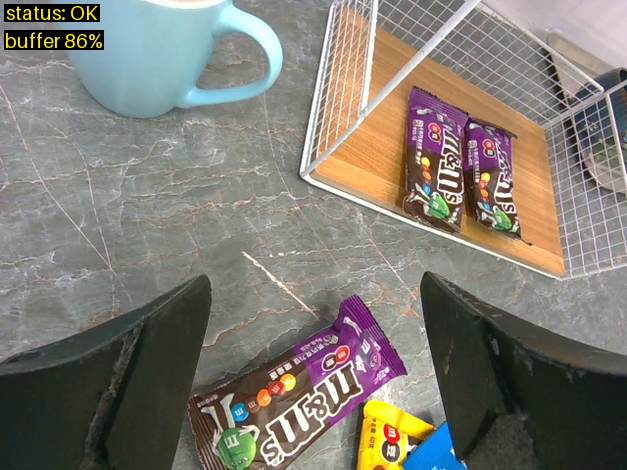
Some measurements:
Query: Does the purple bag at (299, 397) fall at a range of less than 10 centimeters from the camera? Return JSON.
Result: {"estimate": false}
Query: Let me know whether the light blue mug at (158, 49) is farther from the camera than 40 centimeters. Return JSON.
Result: {"estimate": false}
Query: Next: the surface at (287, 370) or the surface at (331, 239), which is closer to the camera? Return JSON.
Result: {"estimate": "surface at (287, 370)"}
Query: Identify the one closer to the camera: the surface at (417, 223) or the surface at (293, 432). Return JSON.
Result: {"estimate": "surface at (293, 432)"}
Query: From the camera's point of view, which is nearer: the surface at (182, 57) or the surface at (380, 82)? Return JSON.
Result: {"estimate": "surface at (182, 57)"}
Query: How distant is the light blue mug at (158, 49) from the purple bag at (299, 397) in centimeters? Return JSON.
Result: {"estimate_cm": 19.5}
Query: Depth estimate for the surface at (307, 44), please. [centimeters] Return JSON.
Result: {"estimate_cm": 33.5}
